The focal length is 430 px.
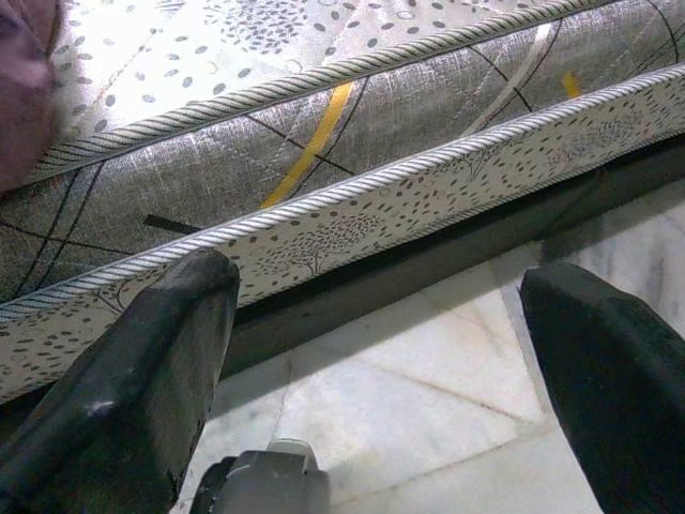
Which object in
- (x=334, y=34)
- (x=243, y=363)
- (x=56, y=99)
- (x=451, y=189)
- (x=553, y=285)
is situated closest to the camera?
(x=553, y=285)

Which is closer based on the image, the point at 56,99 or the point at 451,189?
the point at 56,99

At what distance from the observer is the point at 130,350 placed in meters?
0.060

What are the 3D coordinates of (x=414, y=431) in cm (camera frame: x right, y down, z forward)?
(9.1, 23.1, 56.2)

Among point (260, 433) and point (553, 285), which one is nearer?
point (553, 285)

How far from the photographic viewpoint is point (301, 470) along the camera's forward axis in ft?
0.923

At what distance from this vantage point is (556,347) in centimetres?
8.7

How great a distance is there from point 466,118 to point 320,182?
0.354 feet

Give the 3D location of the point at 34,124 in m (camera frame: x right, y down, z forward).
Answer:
(-0.136, -0.056, 0.190)

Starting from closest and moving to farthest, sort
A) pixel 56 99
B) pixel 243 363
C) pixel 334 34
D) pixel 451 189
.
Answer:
pixel 56 99
pixel 334 34
pixel 451 189
pixel 243 363

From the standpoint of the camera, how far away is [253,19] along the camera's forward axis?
0.257 metres

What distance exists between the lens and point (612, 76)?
323 millimetres

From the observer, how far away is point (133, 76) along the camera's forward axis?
23.0 centimetres

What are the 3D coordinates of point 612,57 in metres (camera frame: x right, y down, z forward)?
(0.192, -0.140, 0.311)

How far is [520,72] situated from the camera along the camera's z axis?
283 millimetres

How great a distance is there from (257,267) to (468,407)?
40.2 centimetres

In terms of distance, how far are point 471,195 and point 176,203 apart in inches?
9.71

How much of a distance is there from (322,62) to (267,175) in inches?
2.81

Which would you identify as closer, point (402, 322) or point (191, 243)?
point (191, 243)

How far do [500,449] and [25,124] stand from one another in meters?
0.593

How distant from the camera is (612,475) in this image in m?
0.071

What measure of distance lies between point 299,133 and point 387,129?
0.058m

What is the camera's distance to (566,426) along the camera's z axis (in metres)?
0.084
